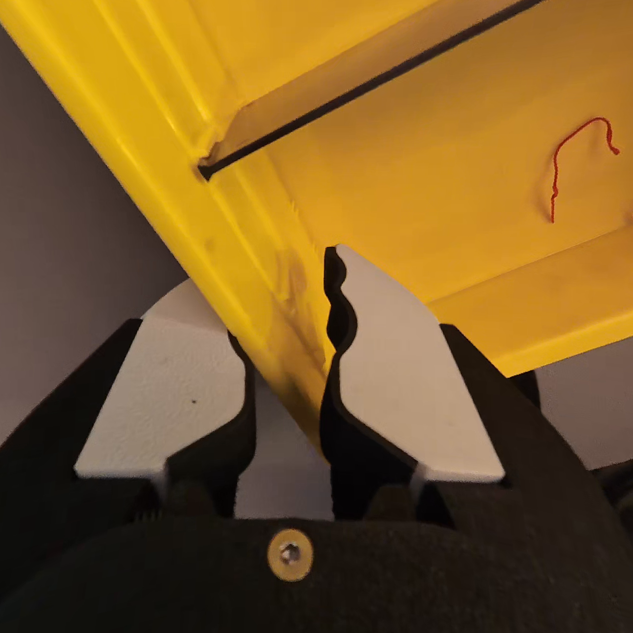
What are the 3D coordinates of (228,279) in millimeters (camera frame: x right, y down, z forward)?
(-21, -9, 90)

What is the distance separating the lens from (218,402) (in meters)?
0.075

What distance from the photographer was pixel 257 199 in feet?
0.420

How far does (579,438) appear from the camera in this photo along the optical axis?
0.310 metres

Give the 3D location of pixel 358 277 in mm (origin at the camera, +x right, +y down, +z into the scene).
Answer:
(11, -12, 110)

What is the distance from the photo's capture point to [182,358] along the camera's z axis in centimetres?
8.3

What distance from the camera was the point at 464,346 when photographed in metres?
0.091

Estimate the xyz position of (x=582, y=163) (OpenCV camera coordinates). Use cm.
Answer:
(11.9, -7.0, 17.9)

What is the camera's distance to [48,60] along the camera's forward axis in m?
0.058

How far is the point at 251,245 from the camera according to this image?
4.32 inches

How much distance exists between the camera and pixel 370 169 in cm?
17.0

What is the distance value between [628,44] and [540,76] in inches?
1.32

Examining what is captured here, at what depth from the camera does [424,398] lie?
3.09 inches

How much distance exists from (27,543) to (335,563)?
0.042m

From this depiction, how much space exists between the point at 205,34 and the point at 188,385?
124 millimetres

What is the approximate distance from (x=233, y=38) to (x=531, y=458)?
15.5cm

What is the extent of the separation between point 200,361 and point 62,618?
0.044 m
